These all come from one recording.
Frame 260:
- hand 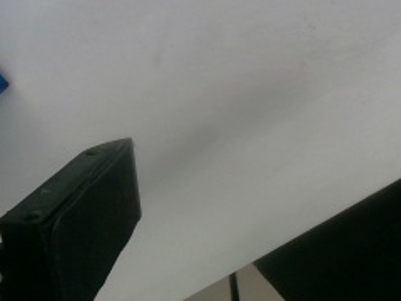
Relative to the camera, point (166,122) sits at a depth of 17.7 cm.
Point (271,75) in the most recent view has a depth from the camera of 16.4 cm.
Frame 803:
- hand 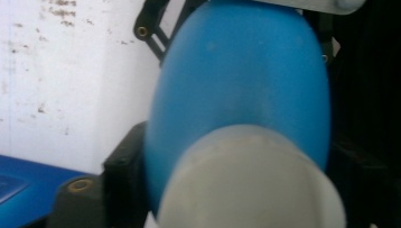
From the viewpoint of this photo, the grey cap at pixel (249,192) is 5.3 cm away.
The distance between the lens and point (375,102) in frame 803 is 33.3 cm.
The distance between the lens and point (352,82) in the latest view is 35.5 cm.
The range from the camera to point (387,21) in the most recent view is 32.4 cm.
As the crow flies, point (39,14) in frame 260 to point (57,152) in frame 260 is 6.4 cm.
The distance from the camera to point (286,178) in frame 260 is 18.1 cm.
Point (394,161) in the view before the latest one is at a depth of 17.3 cm.
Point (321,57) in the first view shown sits 15.9 cm from the camera.
